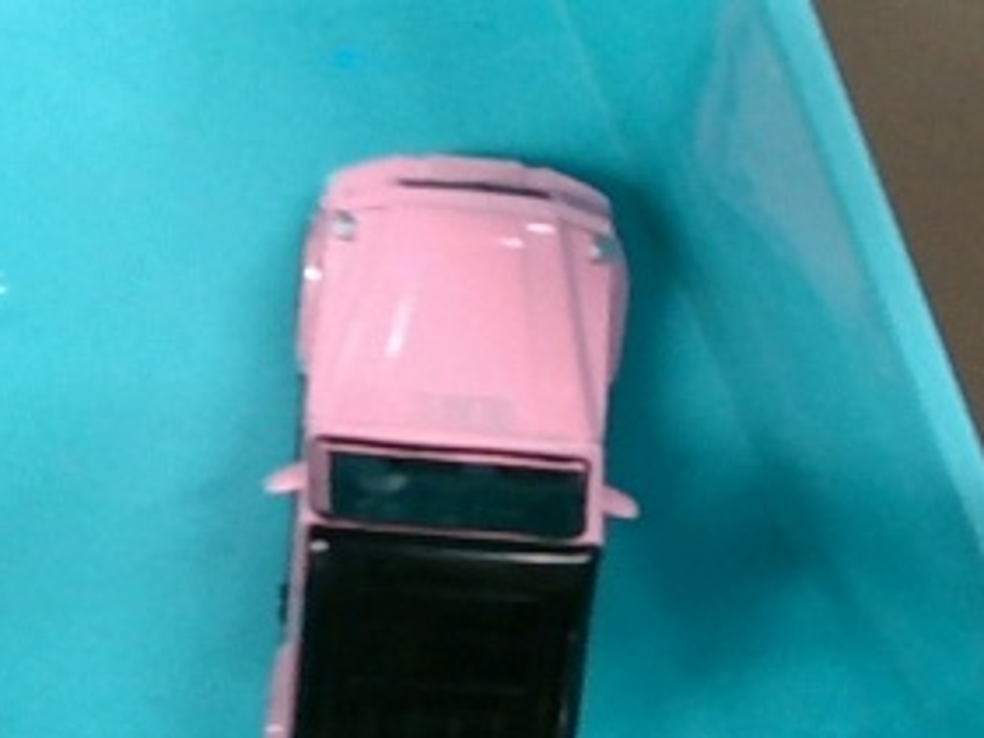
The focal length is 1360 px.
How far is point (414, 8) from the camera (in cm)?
22.9
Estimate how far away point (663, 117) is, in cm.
22.1
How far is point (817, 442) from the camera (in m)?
0.21
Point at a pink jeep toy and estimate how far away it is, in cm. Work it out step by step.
Pixel: (463, 274)
Opposite edges: (292, 552), (592, 568)
Apparent span = √((592 − 292)² + (568 − 552)²) = 300 px
True span ≈ 4.4 cm
Distance = focal length × true span / apparent span = 1360 × 4.4 / 300 = 19.9 cm
